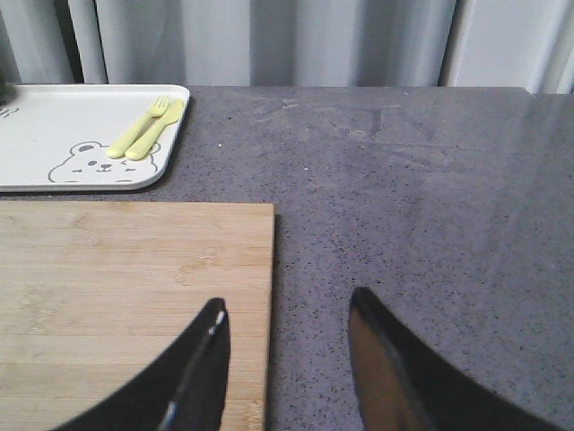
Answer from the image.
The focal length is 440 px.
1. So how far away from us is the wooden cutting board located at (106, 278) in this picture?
344mm.
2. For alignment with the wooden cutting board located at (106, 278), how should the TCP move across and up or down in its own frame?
Left: 142mm; down: 103mm.
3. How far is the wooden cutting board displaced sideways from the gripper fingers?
Left: 142mm.
